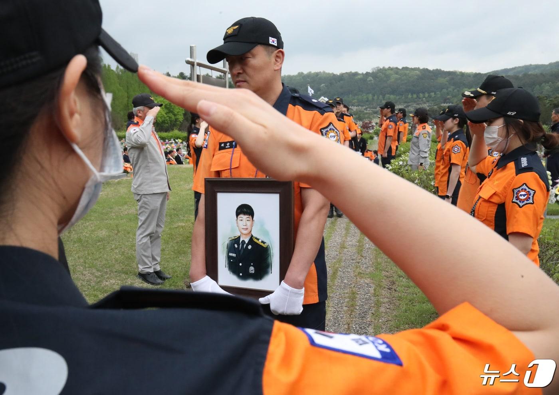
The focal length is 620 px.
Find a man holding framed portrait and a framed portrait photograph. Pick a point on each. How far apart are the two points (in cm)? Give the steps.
Man holding framed portrait: at (230, 160), depth ≈ 217.6 cm
Framed portrait photograph: at (248, 233), depth ≈ 208.0 cm
Difference in the image plane ≈ 25.7 cm
Depth difference = 217.6 − 208.0 = 9.6 cm
Distance = √(difference in the image plane² + depth difference²) = √(25.7² + 9.6²) = 27.4 cm
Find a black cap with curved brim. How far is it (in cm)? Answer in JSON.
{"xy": [246, 38], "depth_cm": 220.7}
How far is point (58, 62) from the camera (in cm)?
96.4
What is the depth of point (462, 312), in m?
1.009
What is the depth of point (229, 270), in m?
2.119
